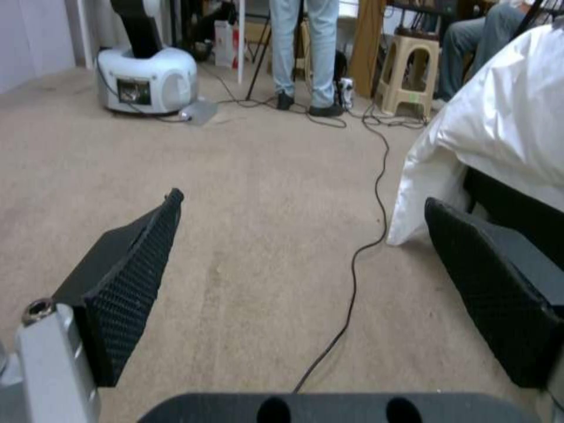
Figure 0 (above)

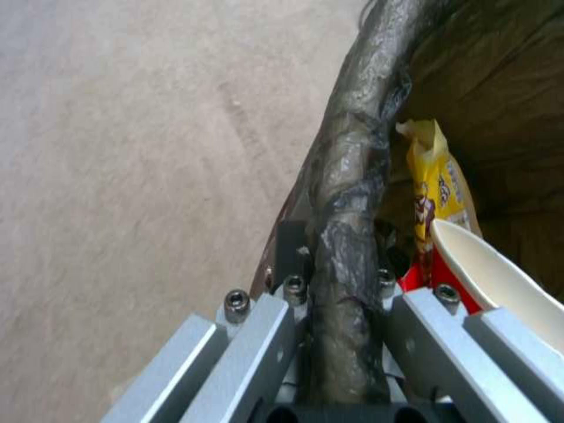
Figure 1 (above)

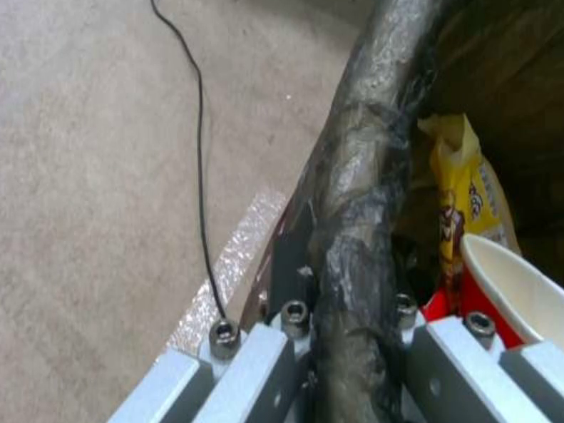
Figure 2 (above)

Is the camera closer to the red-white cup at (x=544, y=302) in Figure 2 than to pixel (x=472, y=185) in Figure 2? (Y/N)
Y
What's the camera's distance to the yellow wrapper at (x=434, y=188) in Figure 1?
9.5in
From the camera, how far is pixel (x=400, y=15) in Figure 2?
5.2in
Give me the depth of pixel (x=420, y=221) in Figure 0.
34.2in
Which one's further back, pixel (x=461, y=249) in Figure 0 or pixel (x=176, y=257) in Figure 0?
pixel (x=176, y=257) in Figure 0
